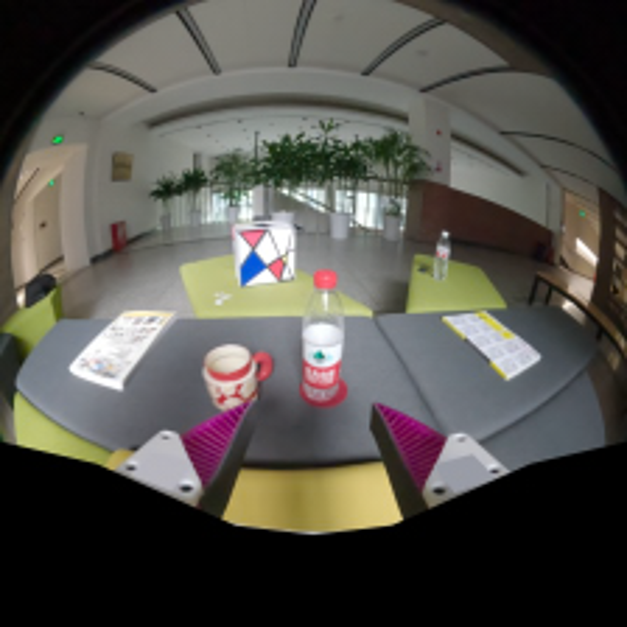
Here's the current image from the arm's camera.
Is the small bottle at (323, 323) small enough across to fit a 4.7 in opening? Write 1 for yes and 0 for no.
1
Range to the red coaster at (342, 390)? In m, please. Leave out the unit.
0.444
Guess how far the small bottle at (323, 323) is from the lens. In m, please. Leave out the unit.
0.348
